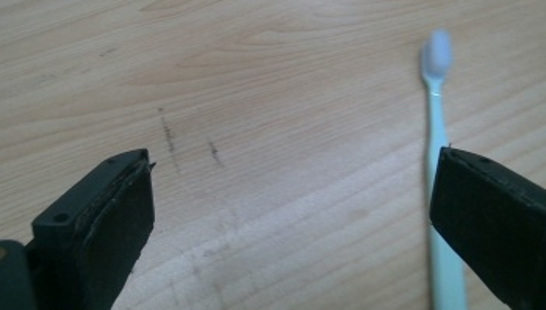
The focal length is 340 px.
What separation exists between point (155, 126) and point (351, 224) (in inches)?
4.58

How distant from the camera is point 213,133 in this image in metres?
0.185

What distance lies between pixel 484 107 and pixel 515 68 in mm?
36

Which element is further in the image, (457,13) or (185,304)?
(457,13)

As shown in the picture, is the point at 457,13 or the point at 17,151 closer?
the point at 17,151

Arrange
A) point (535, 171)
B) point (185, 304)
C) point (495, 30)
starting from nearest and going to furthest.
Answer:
1. point (185, 304)
2. point (535, 171)
3. point (495, 30)

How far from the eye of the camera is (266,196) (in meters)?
0.171

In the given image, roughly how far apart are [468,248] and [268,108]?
0.126 metres

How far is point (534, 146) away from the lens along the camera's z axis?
0.596ft

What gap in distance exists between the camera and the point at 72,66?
204 millimetres

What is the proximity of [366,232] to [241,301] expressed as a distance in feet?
0.216

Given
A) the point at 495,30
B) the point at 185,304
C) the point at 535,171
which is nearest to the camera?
the point at 185,304

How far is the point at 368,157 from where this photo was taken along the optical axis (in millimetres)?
179

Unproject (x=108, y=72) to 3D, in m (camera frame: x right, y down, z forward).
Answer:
(-0.101, -0.051, 0.202)

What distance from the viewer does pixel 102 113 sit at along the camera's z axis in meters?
0.191

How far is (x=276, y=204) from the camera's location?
0.169m

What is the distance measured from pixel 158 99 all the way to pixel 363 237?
0.134 metres

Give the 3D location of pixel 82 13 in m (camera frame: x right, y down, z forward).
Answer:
(-0.131, -0.097, 0.222)

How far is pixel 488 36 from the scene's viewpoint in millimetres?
211

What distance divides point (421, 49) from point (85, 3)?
0.225m

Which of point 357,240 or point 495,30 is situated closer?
point 357,240

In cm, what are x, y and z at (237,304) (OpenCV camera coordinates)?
(-1.6, 6.6, 15.1)

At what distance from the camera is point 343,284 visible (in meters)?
0.155
